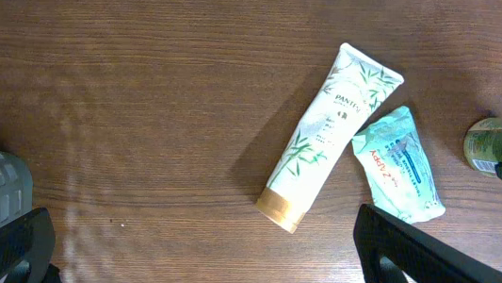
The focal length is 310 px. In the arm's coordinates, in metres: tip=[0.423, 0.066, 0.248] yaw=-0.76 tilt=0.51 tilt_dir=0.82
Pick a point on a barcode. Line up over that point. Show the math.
Barcode: at (484, 166)
Where the gripper would land: (206, 156)
Error right in the picture ≈ 0.305 m
Error up in the picture ≈ -0.007 m
Picture right, in the arm's axes = (cos(yaw), sin(yaw)) = (cos(-0.76), sin(-0.76)) = (0.725, -0.689)
Picture up, in the arm's axes = (-sin(yaw), cos(yaw)) = (0.689, 0.725)
Move = error right × picture right + error up × picture up = 0.305 × (0.725, -0.689) + (-0.007) × (0.689, 0.725) = (0.216, -0.215) m
New position = tip + move = (0.423, 0.066) + (0.216, -0.215) = (0.639, -0.149) m
Distance to move = √(0.216² + (-0.215)²) = 0.305 m
Already lined up (within 0.02 m)? 0.305 ≥ 0.02, so no
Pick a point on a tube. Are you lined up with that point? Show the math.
Tube: at (361, 82)
Where the gripper would land: (206, 156)
Error right in the picture ≈ 0.168 m
Error up in the picture ≈ 0.083 m
Picture right, in the arm's axes = (cos(yaw), sin(yaw)) = (cos(-0.76), sin(-0.76)) = (0.725, -0.689)
Picture up, in the arm's axes = (-sin(yaw), cos(yaw)) = (0.689, 0.725)
Move = error right × picture right + error up × picture up = 0.168 × (0.725, -0.689) + 0.083 × (0.689, 0.725) = (0.179, -0.056) m
New position = tip + move = (0.423, 0.066) + (0.179, -0.056) = (0.602, 0.010) m
Distance to move = √(0.179² + (-0.056)²) = 0.188 m
Lined up (within 0.02 m)? 0.188 ≥ 0.02, so no
